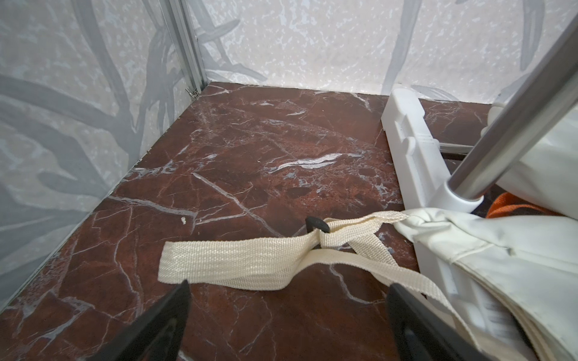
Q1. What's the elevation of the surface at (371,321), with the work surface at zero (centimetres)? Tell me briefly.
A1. The surface at (371,321) is 0.0 cm above the work surface.

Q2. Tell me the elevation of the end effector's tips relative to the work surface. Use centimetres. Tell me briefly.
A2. The tool tip's height over the work surface is 7.1 cm.

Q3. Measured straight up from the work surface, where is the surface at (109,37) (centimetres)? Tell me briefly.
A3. Relative to the work surface, the height of the surface at (109,37) is 9.7 cm.

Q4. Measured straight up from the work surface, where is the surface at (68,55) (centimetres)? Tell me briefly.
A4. The surface at (68,55) is 9.5 cm above the work surface.

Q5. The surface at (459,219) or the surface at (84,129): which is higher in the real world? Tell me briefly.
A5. Of the surface at (459,219) and the surface at (84,129), the surface at (459,219) is higher.

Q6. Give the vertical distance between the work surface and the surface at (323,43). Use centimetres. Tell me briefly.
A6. Measured up from the work surface, the surface at (323,43) is at 6.0 cm.

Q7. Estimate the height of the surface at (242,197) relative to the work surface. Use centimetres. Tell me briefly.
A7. The surface at (242,197) is 0.0 cm above the work surface.

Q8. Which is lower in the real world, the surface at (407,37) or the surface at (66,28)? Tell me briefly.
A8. Of the surface at (407,37) and the surface at (66,28), the surface at (407,37) is lower.

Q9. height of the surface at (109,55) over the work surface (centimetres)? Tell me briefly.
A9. The surface at (109,55) is 8.1 cm above the work surface.

